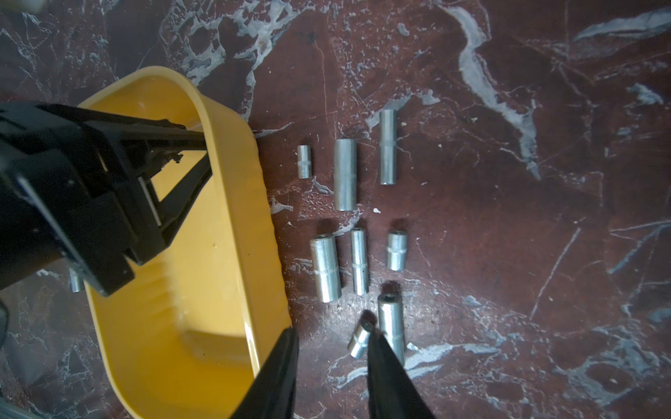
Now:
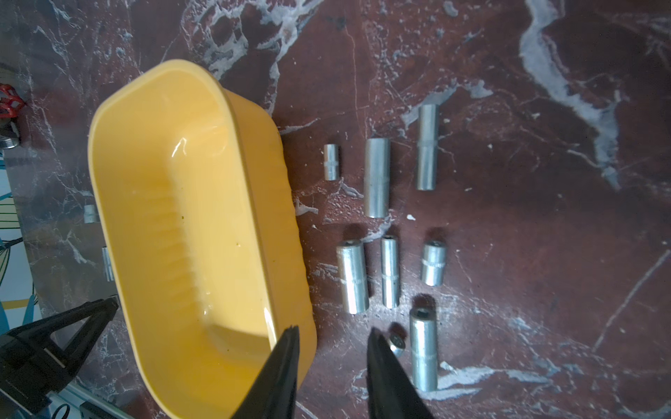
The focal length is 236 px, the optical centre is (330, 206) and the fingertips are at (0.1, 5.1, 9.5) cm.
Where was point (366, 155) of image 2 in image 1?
[336, 155]
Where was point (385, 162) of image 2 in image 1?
[352, 161]
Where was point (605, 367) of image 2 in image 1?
[540, 332]
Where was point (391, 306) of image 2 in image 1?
[361, 293]
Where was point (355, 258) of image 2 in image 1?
[327, 249]
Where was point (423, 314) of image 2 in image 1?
[389, 298]
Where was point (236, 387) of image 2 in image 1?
[212, 389]
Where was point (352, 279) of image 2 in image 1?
[324, 270]
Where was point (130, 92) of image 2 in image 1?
[104, 97]
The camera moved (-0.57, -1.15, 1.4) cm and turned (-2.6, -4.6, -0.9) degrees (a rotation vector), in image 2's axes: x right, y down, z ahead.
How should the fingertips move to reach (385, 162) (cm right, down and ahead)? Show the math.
Same point in image 1: (352, 161)
Lens distortion: small, but non-square pixels can throw off triangulation
Estimated depth ≈ 15.1 cm
Right of the camera ≈ 3.5 cm
Down from the camera ≈ -2.6 cm
From the fingertips = (right, down, depth) − fingertips = (3.5, -2.6, 15.1) − (0.1, 5.1, 9.5) = (3.4, -7.7, 5.6) cm
Would the fingertips close on that exact spot? no
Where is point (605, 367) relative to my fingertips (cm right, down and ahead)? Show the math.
Same point in image 1: (540, 332)
Lens distortion: small
Without the rotation = (540, 332) rotated by (2.6, 4.6, 0.9) degrees = (569, 331)
Shift in x = 569 − 605 = -36 px
Pixels from centre = 569 − 330 = 239 px
Depth = (focal length × move right − pixels from centre × move ahead) / shift = (236 × (-0.57) − 239 × 1.4) / (-36) = (-134.52 − 334.6) / (-36) = -469.12 / (-36) = 13.0 cm
Right of the camera ≈ 15.3 cm
Down from the camera ≈ 8.3 cm
From the fingertips = (right, down, depth) − fingertips = (15.3, 8.3, 13.0) − (0.1, 5.1, 9.5) = (15.2, 3.2, 3.5) cm
Would the fingertips close on that exact spot? no
